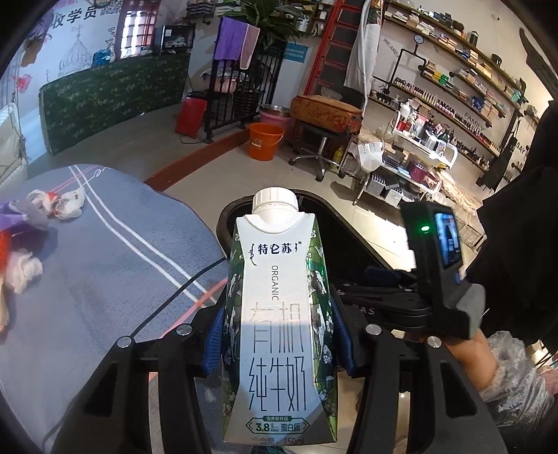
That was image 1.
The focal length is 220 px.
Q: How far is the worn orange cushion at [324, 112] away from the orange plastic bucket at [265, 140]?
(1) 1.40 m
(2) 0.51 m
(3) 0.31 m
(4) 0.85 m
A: 2
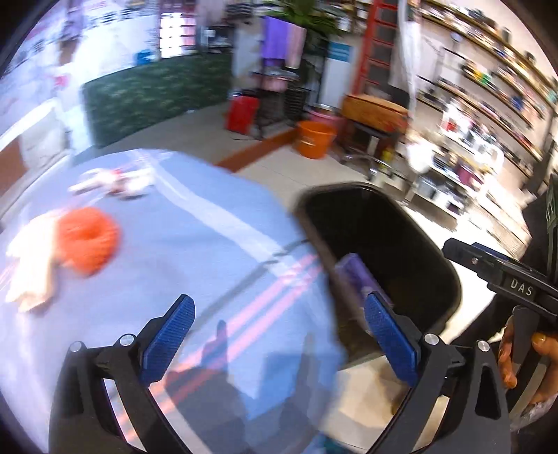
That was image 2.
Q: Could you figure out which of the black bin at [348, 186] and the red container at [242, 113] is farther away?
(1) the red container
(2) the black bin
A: 1
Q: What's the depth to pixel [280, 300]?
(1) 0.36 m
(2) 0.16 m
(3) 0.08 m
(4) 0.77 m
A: 2
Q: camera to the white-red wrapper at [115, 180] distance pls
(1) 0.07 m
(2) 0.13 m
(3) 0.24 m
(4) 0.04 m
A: 3
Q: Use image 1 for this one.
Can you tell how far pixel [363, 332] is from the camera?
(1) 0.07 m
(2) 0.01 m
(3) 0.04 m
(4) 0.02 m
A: 1
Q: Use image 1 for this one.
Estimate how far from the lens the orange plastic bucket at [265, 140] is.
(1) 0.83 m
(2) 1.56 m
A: 2
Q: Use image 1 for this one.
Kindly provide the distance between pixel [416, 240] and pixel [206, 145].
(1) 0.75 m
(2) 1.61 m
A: 2
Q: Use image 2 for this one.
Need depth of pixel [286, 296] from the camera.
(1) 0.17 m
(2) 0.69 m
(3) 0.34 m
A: 1
